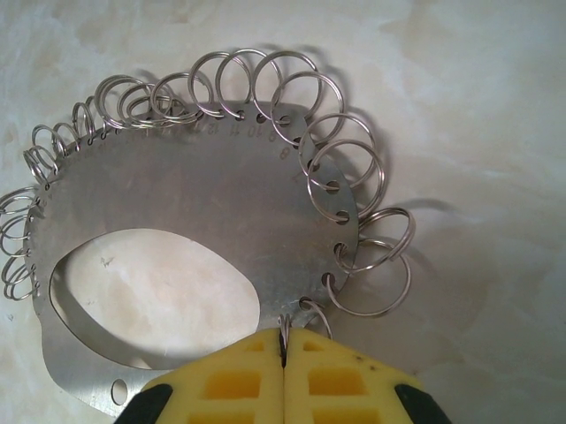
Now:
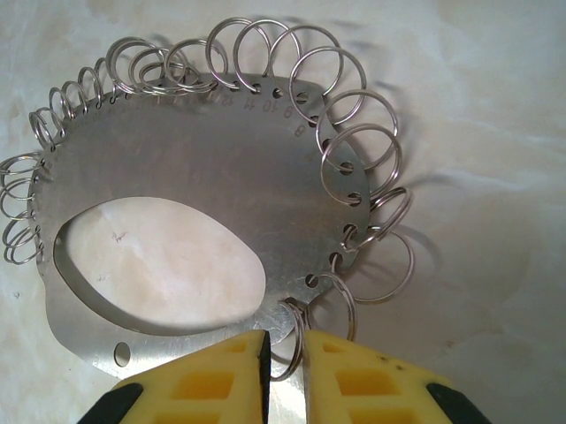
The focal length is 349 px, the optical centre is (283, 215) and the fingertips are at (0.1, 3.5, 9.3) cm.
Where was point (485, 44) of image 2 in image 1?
[443, 81]
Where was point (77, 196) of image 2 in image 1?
[71, 232]
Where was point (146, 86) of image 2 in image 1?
[134, 120]
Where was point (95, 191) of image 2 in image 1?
[89, 226]
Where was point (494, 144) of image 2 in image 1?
[455, 178]
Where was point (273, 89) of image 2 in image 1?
[257, 115]
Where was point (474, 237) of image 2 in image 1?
[438, 267]
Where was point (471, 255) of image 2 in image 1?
[436, 285]
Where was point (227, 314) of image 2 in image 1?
[209, 340]
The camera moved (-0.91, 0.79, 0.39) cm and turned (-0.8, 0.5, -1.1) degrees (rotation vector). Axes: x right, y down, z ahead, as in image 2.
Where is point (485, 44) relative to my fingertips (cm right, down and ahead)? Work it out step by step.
Match in image 1: (443, 81)
Lens distortion: small
With the camera's turn undone = (443, 81) rotated by (0.8, -0.5, 1.1) degrees = (443, 79)
Shift in x = 443 − 485 = -42 px
Pixels from centre = 443 − 283 = 160 px
Depth = (focal length × move right − pixels from centre × move ahead) ÷ shift = (349 × (-0.91) − 160 × 0.39) ÷ (-42) = (-317.59 − 62.4) ÷ (-42) = -379.99 ÷ (-42) = 9.0 cm
Right of the camera = (x − centre x) × depth ÷ focal length = (485 − 283) × 9.0 ÷ 349 = 5.2 cm
Down from the camera = (y − centre y) × depth ÷ focal length = (44 − 215) × 9.0 ÷ 349 = -4.4 cm
From the fingertips = (right, down, depth) − fingertips = (5.2, -4.4, 9.0) − (0.1, 3.5, 9.3) = (5.1, -7.9, -0.3) cm
If I closed now, would that point be between the fingertips? no
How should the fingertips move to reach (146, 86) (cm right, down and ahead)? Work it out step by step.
Match in image 1: (134, 120)
Lens distortion: small, but the point shifts too little to triangulate reliably
Depth by eye ≈ 14.6 cm
Right of the camera = (x − centre x) × depth ÷ focal length = (146 − 283) × 14.6 ÷ 349 = -5.7 cm
Down from the camera = (y − centre y) × depth ÷ focal length = (86 − 215) × 14.6 ÷ 349 = -5.4 cm
From the fingertips = (right, down, depth) − fingertips = (-5.7, -5.4, 14.6) − (0.1, 3.5, 9.3) = (-5.8, -8.9, 5.3) cm
If I closed now, would that point be between the fingertips? no
